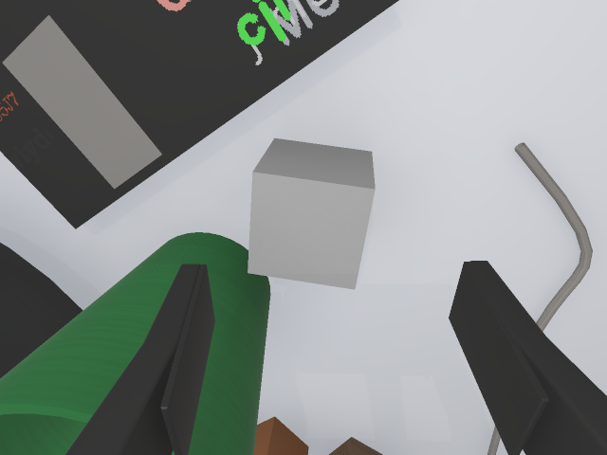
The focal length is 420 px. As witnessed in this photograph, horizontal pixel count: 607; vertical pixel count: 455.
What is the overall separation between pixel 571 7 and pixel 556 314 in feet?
0.39

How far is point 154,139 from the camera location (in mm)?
151

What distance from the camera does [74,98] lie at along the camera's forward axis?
0.15 m

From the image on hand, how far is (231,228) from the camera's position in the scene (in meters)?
0.18

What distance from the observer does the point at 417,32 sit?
0.14m

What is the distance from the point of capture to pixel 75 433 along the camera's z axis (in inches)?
5.72

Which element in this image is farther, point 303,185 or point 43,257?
point 43,257

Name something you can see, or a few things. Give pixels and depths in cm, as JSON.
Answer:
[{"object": "block", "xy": [310, 212], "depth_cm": 12.9}, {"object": "cup", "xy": [118, 335], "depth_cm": 11.0}]

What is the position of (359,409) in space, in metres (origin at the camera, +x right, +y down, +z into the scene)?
(0.030, 0.095, 0.219)

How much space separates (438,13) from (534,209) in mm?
79

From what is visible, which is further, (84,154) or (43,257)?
(43,257)

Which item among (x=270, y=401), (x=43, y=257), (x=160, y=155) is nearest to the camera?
(x=160, y=155)

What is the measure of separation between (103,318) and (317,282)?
6.5 cm

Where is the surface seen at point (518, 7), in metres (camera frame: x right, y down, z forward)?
(0.066, -0.068, 0.129)

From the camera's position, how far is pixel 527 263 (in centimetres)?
16.8

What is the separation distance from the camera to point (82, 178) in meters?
0.16

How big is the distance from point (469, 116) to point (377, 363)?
12.1cm

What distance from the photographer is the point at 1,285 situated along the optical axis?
7.98 inches
